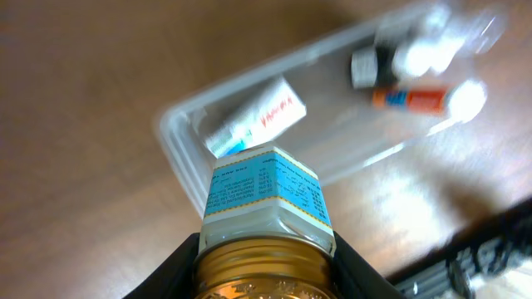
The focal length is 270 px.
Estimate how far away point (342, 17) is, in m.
0.348
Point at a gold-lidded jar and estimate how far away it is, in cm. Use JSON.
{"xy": [270, 267], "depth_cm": 6.7}
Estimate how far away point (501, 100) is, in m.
0.409
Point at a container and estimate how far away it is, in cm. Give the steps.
Pixel: (347, 134)
Edge pixels: (291, 53), (344, 175)
Size in pixels = √((344 - 291)² + (175 - 53)²) = 133 px
Physical size ≈ 18.7 cm
Depth = focal length · physical size / size in pixels = 270 · 18.7 / 133 = 38.0 cm
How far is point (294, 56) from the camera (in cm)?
34.9
